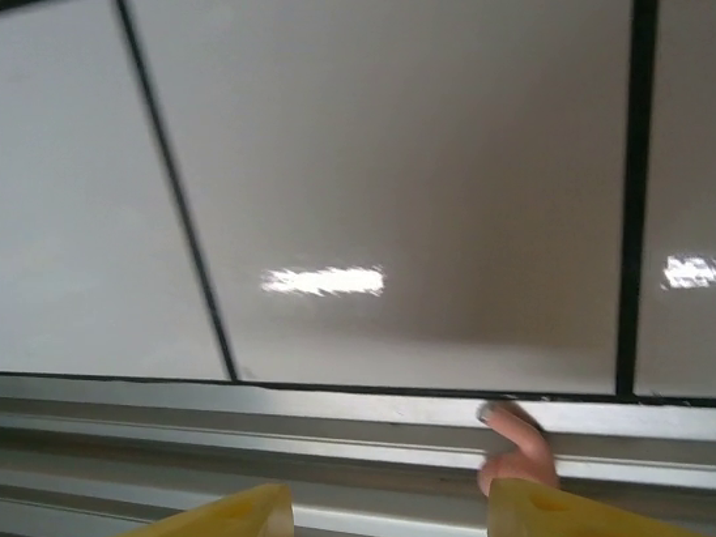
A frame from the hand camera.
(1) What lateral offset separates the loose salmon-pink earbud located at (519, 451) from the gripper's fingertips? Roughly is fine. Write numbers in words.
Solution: right: four centimetres
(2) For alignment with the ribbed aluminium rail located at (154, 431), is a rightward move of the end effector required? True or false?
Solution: false
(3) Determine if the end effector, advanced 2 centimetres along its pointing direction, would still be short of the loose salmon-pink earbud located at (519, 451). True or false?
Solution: true
